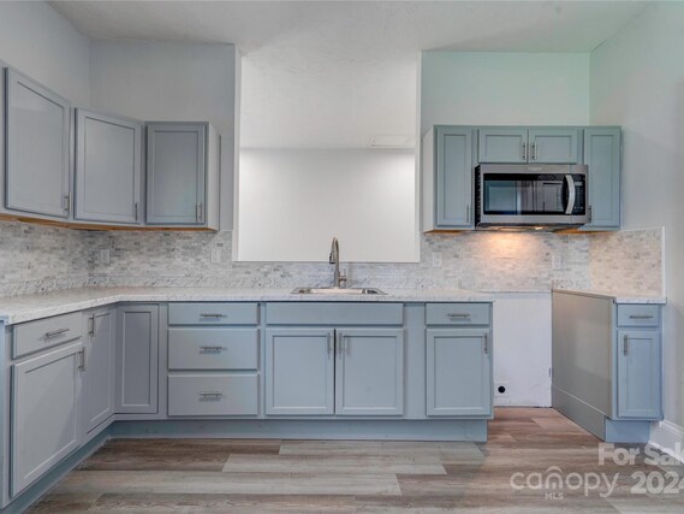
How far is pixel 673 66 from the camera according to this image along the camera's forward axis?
8.04ft

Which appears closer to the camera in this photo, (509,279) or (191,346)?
(191,346)

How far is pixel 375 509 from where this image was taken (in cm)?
187

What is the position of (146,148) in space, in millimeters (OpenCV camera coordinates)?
(-1336, -738, 2834)

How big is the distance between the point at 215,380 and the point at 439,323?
1.42m

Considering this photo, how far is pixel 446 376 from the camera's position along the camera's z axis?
8.41ft

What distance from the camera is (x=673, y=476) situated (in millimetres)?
2187

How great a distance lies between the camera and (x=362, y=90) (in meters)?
3.94

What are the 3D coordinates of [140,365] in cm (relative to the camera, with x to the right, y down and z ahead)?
(-123, 66, 253)

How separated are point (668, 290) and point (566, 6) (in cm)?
186

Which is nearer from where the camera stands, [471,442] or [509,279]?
[471,442]

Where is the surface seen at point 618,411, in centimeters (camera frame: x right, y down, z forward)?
(165, 92, 251)

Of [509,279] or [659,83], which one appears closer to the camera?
[659,83]

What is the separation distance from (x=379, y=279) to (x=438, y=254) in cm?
49

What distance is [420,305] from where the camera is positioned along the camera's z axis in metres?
2.59

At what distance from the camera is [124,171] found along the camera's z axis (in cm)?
273

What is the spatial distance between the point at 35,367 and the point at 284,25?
98.1 inches

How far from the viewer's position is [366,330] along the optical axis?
256 cm

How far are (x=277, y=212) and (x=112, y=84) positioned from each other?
325 centimetres

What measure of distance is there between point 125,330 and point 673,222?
130 inches

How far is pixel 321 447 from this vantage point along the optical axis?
8.19 feet
